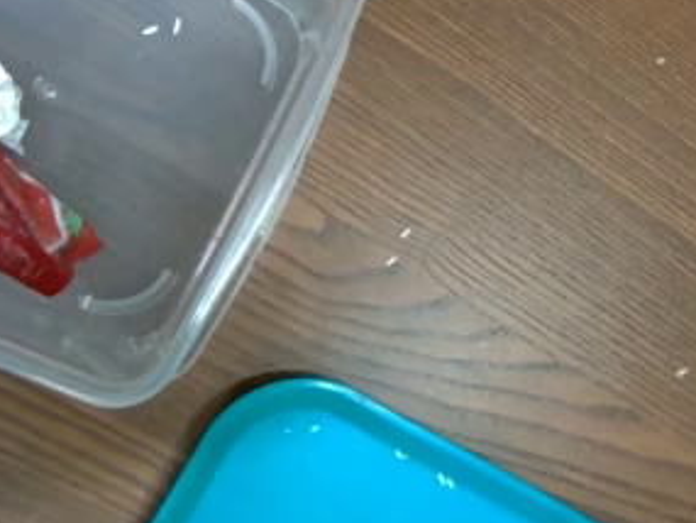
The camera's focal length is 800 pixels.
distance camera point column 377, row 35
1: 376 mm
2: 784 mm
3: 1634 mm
1
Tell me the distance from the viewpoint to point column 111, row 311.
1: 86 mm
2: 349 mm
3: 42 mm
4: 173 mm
2
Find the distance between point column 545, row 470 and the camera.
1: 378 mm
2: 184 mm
1
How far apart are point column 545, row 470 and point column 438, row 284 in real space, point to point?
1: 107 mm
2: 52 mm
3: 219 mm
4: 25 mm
1
